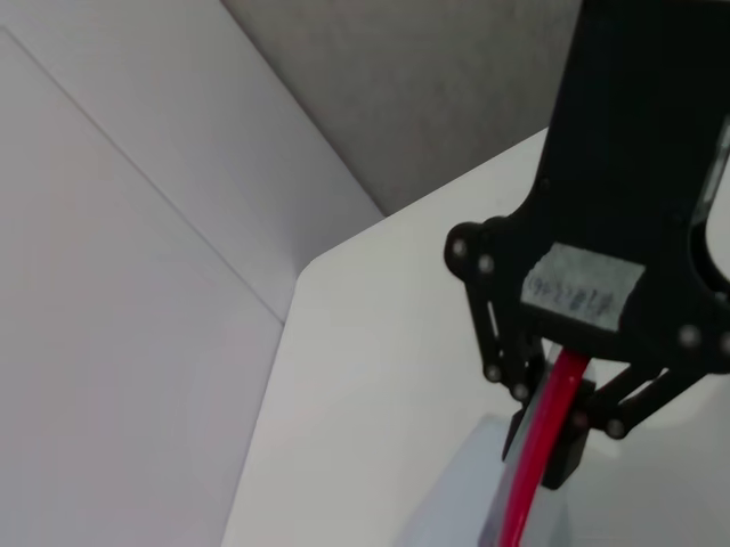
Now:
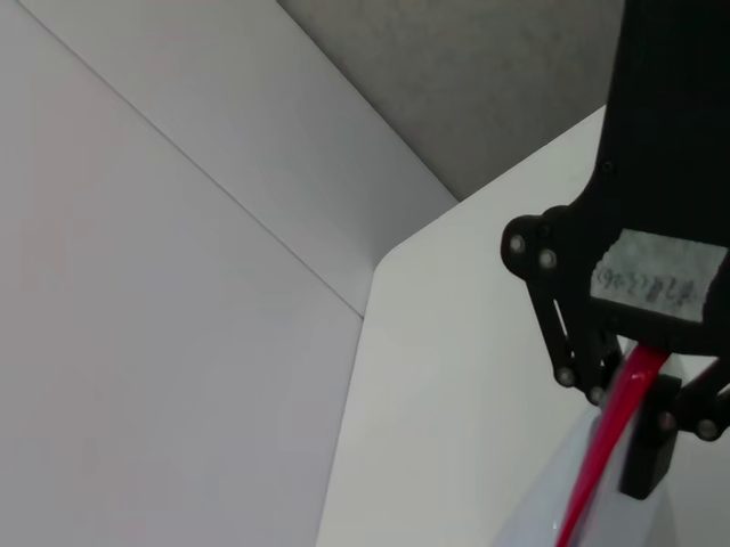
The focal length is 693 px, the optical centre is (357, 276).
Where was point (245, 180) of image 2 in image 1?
[173, 174]
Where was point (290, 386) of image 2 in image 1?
[205, 389]
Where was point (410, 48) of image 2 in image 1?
[347, 59]
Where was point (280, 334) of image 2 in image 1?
[198, 335]
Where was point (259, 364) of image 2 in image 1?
[174, 364]
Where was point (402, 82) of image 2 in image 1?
[337, 92]
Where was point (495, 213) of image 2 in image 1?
[424, 229]
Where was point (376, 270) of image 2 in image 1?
[300, 277]
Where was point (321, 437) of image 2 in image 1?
[233, 442]
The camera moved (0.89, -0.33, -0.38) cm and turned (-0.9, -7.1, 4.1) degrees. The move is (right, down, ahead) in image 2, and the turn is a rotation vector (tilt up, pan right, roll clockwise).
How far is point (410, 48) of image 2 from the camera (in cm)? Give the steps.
Same point in image 1: (347, 59)
Lens distortion: small
With the camera's turn undone = (347, 59) rotated by (0.9, 7.1, -4.1) degrees = (417, 44)
Shift in x = 417 - 410 = 7 px, too small to triangulate
Depth by eye ≈ 75.2 cm
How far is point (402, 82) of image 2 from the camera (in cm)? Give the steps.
Same point in image 1: (337, 92)
Lens distortion: small
With the camera's turn undone = (337, 92) rotated by (0.9, 7.1, -4.1) degrees = (409, 79)
Shift in x = 409 - 402 = 7 px, too small to triangulate
Depth by eye ≈ 77.6 cm
